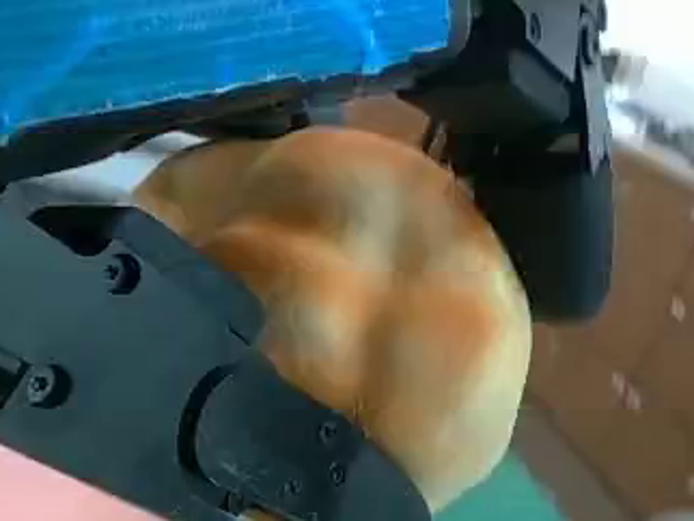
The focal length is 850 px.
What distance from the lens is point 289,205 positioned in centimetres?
13.3

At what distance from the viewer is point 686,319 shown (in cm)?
199.8

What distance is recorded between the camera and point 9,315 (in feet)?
0.290

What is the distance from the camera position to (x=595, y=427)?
2.185 m

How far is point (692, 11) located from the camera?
2559 millimetres

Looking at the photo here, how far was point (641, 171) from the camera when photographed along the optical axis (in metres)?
2.260

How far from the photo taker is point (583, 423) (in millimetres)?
2228

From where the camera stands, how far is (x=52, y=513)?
27.8cm

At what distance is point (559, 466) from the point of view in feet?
7.062
